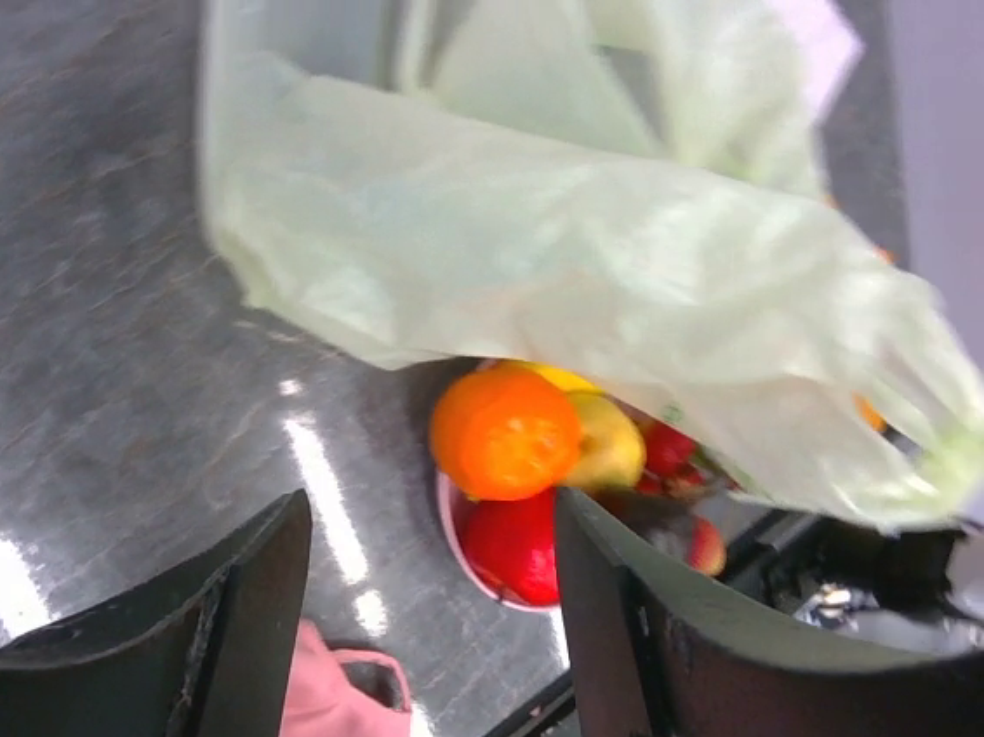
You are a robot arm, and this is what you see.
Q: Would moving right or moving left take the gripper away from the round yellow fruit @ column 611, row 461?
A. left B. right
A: A
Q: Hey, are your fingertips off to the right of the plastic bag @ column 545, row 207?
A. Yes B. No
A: B
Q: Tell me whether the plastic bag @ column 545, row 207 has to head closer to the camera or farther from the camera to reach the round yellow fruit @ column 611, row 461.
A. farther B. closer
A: A
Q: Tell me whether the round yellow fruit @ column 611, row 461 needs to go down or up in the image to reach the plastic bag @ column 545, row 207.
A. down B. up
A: B
